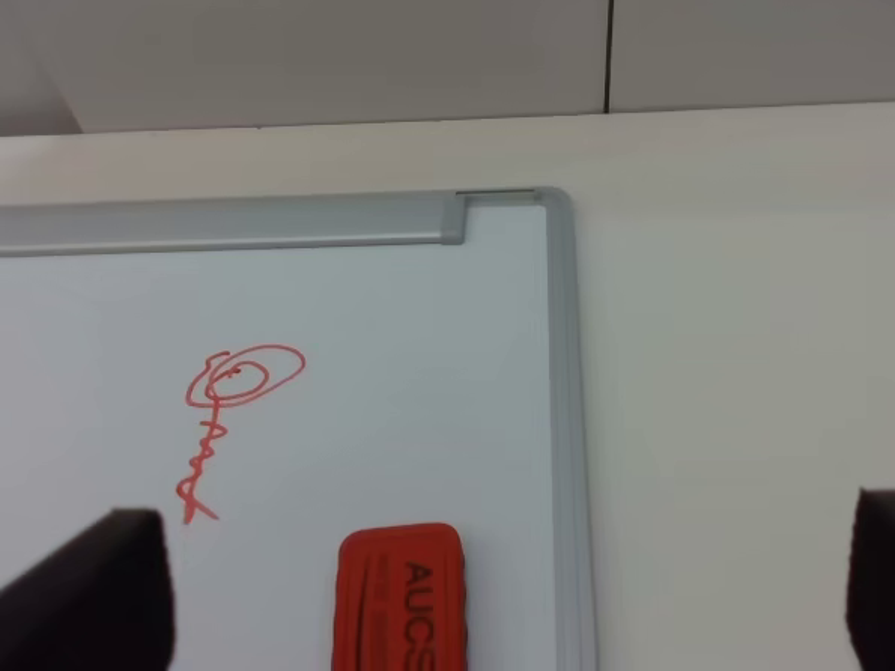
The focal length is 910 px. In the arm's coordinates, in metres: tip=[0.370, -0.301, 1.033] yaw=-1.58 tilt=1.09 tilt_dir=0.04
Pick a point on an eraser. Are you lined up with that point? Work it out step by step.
Eraser: at (402, 599)
Spot straight below the gripper: below the picture
Gap right in the picture ≈ -0.052 m
Gap up in the picture ≈ 0.105 m
Picture right, in the arm's axes = (cos(yaw), sin(yaw)) = (cos(-1.58), sin(-1.58)) = (-0.009, -1.000)
Picture up, in the arm's axes = (-sin(yaw), cos(yaw)) = (1.000, -0.009)
Move = gap right * picture right + gap up * picture up = -0.052 * (-0.009, -1.000) + 0.105 * (1.000, -0.009) = (0.105, 0.051) m
Goal = tip + move = (0.370, -0.301) + (0.105, 0.051) = (0.475, -0.250) m
Length of the move = sqrt(0.105^2 + 0.051^2) = 0.117 m
Lined up (within 0.02 m)? 0.117 >= 0.02, so no
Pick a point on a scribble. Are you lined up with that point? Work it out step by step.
Scribble: at (239, 400)
Spot straight below the gripper: below the picture
Gap right in the picture ≈ -0.150 m
Gap up in the picture ≈ 0.233 m
Picture right, in the arm's axes = (cos(yaw), sin(yaw)) = (cos(-1.58), sin(-1.58)) = (-0.009, -1.000)
Picture up, in the arm's axes = (-sin(yaw), cos(yaw)) = (1.000, -0.009)
Move = gap right * picture right + gap up * picture up = -0.150 * (-0.009, -1.000) + 0.233 * (1.000, -0.009) = (0.234, 0.148) m
Goal = tip + move = (0.370, -0.301) + (0.234, 0.148) = (0.604, -0.153) m
Length of the move = sqrt(0.234^2 + 0.148^2) = 0.277 m
Lined up (within 0.02 m)? 0.277 >= 0.02, so no
